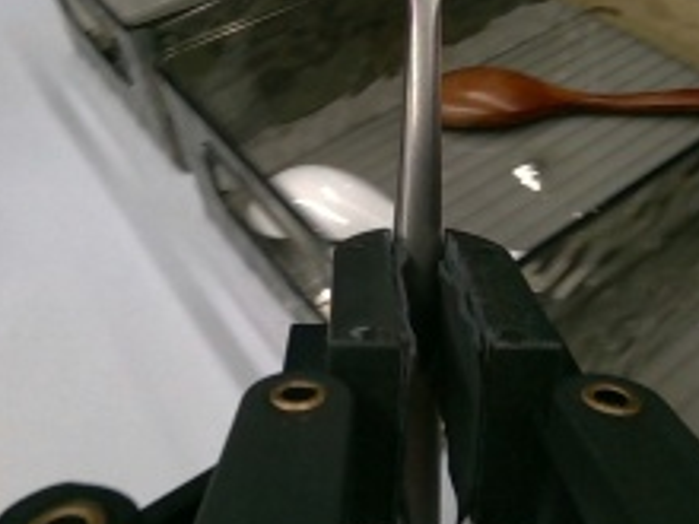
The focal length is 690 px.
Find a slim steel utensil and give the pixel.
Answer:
(420,46)

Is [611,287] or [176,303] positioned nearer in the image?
[611,287]

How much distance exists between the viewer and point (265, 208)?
0.683 ft

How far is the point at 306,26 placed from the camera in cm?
29.7

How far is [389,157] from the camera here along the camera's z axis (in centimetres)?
31.3

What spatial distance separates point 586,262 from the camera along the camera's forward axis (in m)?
0.196

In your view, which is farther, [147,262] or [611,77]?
[611,77]

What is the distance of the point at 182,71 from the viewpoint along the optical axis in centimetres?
27.5

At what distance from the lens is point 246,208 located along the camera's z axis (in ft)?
0.833

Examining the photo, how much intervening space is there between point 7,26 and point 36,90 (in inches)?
3.29

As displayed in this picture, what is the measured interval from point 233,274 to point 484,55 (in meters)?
0.182

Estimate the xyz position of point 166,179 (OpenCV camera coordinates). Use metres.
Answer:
(-0.085, -0.038, 0.318)

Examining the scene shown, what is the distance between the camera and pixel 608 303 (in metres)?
0.234

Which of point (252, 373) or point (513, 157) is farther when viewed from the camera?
point (513, 157)

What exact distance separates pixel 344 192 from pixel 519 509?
0.692ft

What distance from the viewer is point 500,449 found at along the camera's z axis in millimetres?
73

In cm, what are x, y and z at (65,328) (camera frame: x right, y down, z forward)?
(-11.1, 2.6, 26.8)

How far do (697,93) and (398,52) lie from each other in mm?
140
